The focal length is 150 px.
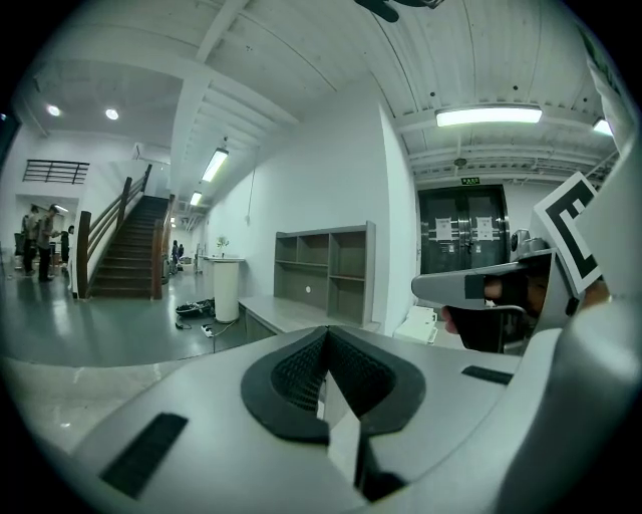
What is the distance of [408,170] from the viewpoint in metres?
1.792

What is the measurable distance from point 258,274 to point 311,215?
1026 millimetres

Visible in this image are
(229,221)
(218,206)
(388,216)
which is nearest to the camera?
(388,216)

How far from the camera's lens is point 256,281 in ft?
5.841

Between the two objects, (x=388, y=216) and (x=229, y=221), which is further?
(x=229, y=221)

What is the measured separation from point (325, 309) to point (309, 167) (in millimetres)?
1260

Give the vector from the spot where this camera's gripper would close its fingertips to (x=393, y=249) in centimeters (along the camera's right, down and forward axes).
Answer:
(44.8, -8.9, 80.7)

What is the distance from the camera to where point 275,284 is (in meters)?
1.350

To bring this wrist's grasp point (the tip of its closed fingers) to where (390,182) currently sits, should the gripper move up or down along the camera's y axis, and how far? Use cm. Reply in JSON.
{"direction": "up", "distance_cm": 54.8}

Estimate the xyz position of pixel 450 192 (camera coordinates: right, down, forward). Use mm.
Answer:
(2814, -1377, 2589)

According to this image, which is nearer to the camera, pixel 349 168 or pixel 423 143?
pixel 349 168

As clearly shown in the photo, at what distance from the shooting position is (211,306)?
1.611 meters

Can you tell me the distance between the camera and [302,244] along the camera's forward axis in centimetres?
119.5

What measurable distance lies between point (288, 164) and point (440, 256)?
10.878ft

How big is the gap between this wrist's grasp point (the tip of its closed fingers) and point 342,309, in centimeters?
98.7

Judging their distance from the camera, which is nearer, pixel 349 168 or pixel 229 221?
pixel 349 168

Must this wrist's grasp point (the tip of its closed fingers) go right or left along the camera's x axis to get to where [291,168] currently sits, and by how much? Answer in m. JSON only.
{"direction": "left", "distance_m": 0.339}

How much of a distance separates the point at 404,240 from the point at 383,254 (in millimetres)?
489

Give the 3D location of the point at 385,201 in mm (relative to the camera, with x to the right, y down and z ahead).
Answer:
(396, -337, 878)

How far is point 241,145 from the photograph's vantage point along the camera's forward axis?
6.514 ft

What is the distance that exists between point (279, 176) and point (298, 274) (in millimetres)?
1161

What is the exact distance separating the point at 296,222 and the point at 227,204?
2.254 meters

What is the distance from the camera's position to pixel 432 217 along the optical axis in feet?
9.328

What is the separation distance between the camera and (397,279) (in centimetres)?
103.3

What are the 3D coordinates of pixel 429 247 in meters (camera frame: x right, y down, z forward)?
(2.321, -0.163, 2.874)

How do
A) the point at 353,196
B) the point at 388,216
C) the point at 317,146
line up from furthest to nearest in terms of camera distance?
the point at 317,146 → the point at 353,196 → the point at 388,216

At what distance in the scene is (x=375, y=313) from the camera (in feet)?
2.910
